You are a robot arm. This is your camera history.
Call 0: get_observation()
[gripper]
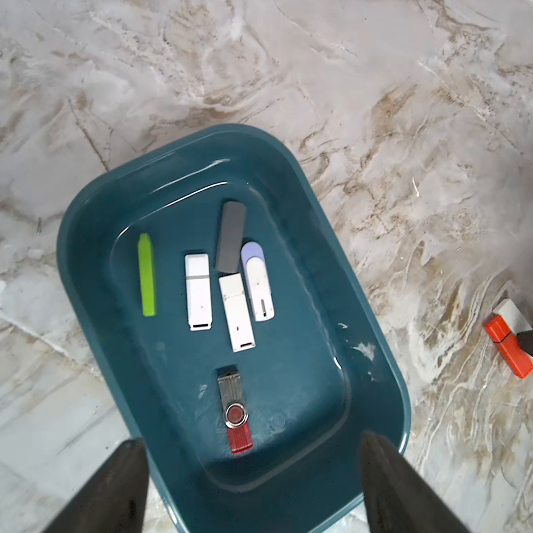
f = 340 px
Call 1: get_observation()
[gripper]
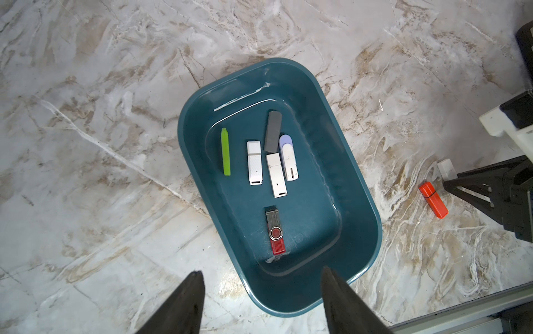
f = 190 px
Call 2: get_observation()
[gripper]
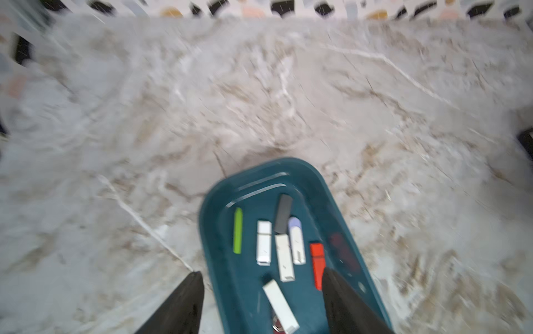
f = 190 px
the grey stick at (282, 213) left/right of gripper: right
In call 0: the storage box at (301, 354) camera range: 28 cm
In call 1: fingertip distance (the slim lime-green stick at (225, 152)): 17 cm
